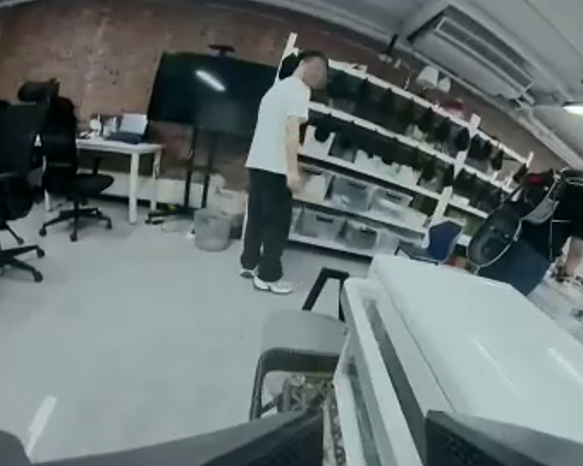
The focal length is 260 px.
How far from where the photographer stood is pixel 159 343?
4.350ft

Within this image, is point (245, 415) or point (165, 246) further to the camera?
point (165, 246)

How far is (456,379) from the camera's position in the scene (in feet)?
0.40

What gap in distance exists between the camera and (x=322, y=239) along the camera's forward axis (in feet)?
9.05

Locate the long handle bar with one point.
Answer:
[380, 423]

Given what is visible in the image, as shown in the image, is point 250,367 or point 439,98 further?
point 439,98

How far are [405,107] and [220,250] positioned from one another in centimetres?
221.7

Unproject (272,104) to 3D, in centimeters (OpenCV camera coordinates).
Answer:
(-15.1, -84.0, 172.4)

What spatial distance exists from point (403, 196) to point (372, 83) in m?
1.17

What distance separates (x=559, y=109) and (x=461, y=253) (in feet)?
7.56

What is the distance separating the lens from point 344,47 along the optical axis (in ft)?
8.93

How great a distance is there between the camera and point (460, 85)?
2729 millimetres

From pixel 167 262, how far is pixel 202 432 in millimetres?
1495

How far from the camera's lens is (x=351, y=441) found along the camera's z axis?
10.94 inches

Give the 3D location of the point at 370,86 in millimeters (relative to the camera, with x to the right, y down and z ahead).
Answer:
(664, -1415, 2318)

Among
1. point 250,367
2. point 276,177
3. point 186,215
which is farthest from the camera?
point 186,215

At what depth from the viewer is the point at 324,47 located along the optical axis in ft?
8.98

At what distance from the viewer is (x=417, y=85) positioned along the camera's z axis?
2408 millimetres
